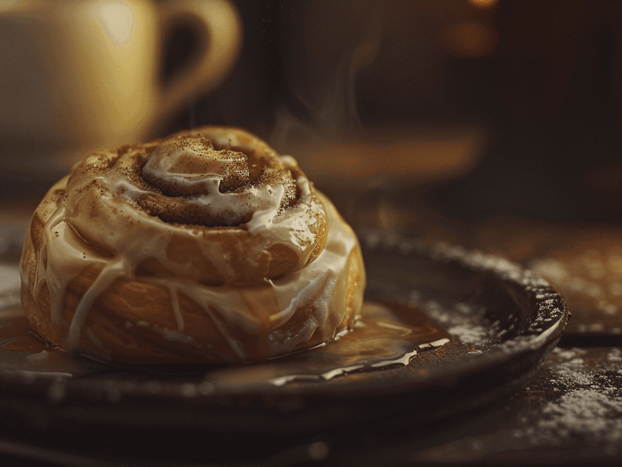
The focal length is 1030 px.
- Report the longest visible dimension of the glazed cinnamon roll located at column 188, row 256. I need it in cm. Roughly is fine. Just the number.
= 10
